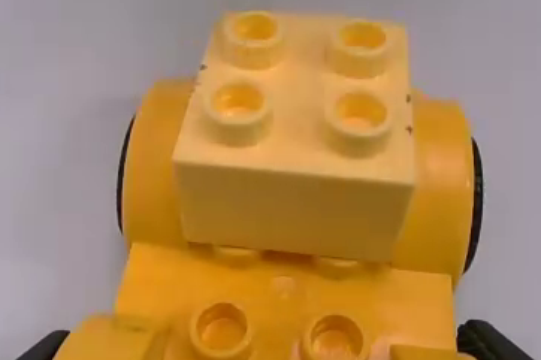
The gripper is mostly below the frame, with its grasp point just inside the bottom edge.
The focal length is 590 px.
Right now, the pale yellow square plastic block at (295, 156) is 3.8 cm from the gripper tips.
